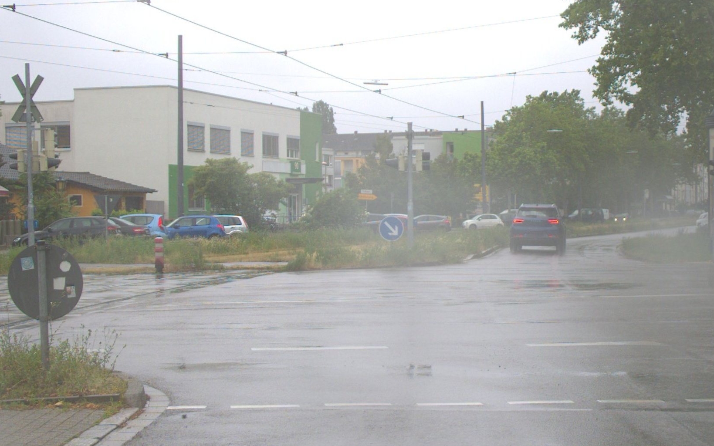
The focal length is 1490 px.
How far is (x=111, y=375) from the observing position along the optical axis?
39.1 ft

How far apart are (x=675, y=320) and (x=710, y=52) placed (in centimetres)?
3147

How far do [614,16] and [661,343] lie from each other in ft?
116

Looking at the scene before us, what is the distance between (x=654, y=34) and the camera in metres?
49.8

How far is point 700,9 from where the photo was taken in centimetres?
4894

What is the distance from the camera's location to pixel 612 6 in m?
50.4

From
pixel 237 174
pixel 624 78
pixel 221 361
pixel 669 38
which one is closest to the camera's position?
pixel 221 361

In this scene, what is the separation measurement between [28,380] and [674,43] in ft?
134

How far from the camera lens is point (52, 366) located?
11980 millimetres

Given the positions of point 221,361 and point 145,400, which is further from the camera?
point 221,361

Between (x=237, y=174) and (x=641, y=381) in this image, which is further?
(x=237, y=174)

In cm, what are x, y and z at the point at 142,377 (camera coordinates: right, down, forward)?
(-177, 126, 1234)

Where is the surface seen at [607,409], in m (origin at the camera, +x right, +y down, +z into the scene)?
(1.83, 1.35, 10.88)

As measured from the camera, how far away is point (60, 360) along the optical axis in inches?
463

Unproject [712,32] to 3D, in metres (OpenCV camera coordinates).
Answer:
(11.72, -6.23, 49.04)

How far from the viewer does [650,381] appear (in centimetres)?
1280

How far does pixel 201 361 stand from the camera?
1428cm

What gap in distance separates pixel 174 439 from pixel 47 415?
1.24m

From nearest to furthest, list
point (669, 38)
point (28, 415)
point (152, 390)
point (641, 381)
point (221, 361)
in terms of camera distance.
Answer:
1. point (28, 415)
2. point (152, 390)
3. point (641, 381)
4. point (221, 361)
5. point (669, 38)

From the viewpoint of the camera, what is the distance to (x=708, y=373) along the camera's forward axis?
13.5 m

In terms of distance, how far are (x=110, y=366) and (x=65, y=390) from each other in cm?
101

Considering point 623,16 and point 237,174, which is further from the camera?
point 237,174

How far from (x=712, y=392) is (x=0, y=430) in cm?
584
